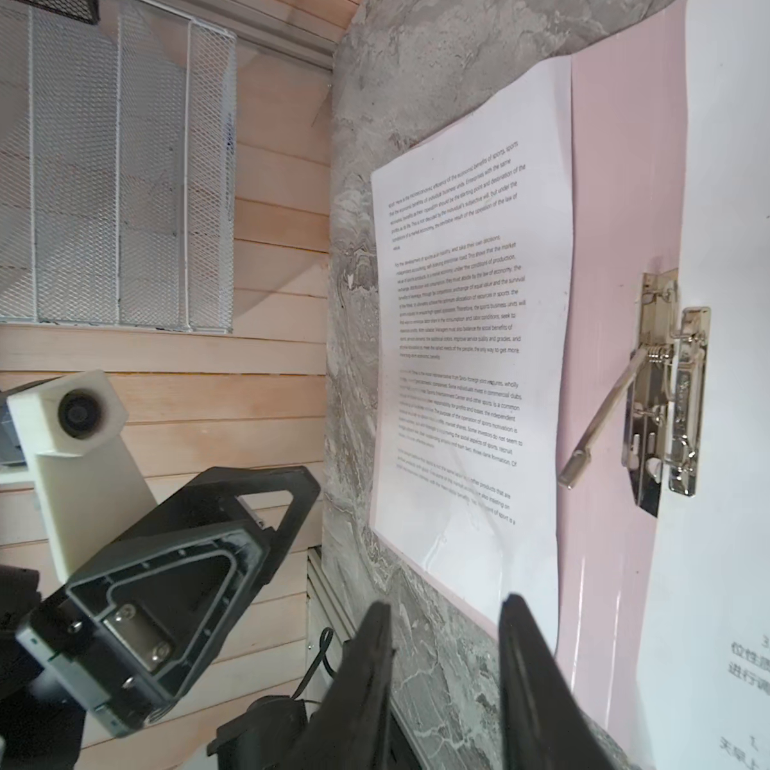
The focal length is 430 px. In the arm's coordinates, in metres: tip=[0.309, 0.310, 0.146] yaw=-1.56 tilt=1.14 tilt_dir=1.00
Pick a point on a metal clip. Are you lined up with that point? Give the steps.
Metal clip: pixel (664, 375)
Going straight down, the gripper lands at: (737, 535)
Offset right in the picture ≈ -0.024 m
Offset up in the picture ≈ 0.056 m
Picture right, in the arm's axes = (cos(yaw), sin(yaw)) = (cos(-1.56), sin(-1.56)) = (0.011, -1.000)
Picture up, in the arm's axes = (-sin(yaw), cos(yaw)) = (1.000, 0.011)
Move = offset right · picture right + offset up · picture up = -0.024 · (0.011, -1.000) + 0.056 · (1.000, 0.011) = (0.056, 0.025) m
Target = tip + move = (0.309, 0.310) + (0.056, 0.025) = (0.365, 0.335) m
Length of the move = √(0.056² + 0.025²) = 0.061 m
Lined up (within 0.02 m)? 0.061 ≥ 0.02, so no
